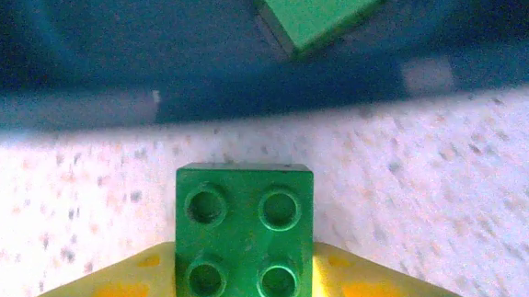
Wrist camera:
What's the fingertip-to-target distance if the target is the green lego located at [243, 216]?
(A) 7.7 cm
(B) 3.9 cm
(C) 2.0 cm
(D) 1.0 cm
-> (C) 2.0 cm
